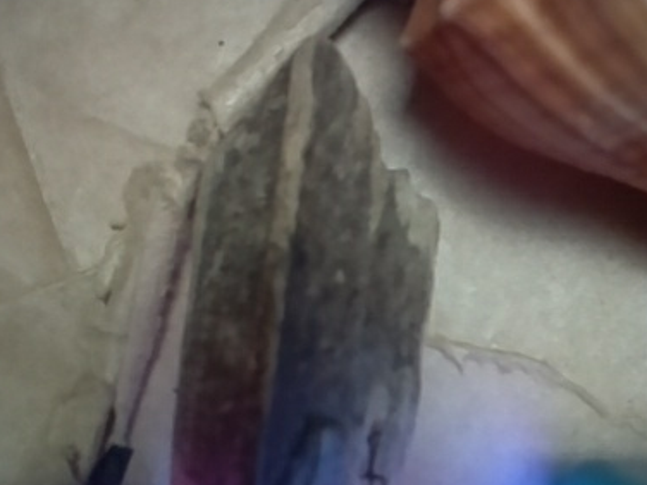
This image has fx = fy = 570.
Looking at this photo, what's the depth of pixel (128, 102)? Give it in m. 0.079 metres
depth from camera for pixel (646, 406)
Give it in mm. 75 millimetres
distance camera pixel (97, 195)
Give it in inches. 3.0 inches
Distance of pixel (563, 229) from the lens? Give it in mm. 77 millimetres
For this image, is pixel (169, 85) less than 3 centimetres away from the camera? no
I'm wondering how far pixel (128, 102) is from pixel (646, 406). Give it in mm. 82 millimetres
